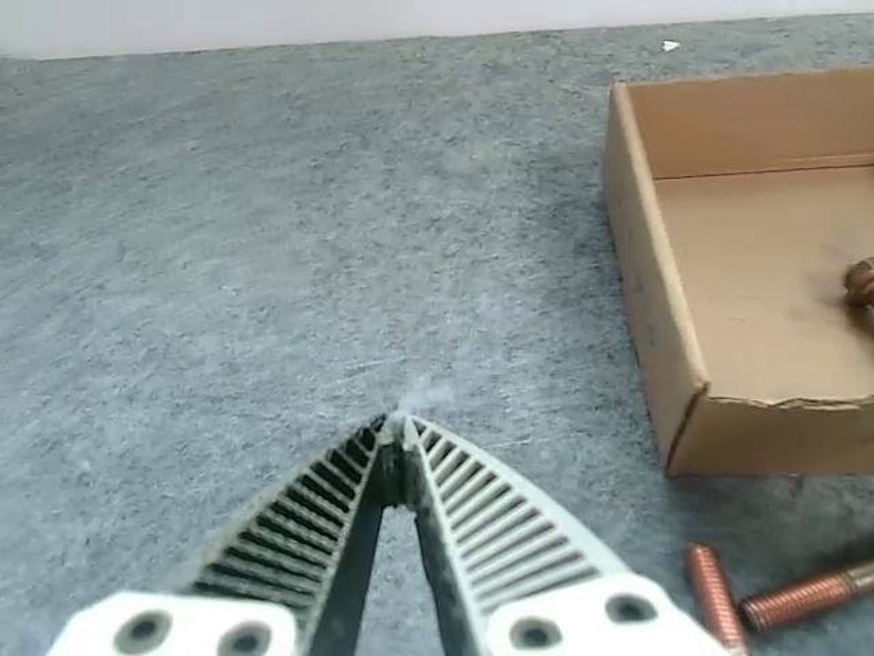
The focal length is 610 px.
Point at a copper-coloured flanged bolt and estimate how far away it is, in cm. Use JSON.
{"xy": [861, 274], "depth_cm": 22.7}
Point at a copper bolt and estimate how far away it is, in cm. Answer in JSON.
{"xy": [717, 611], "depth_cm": 16.9}
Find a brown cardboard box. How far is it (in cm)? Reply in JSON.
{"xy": [739, 176], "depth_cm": 28.9}
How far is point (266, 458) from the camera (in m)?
0.225
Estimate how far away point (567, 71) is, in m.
0.375
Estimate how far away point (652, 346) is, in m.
0.207
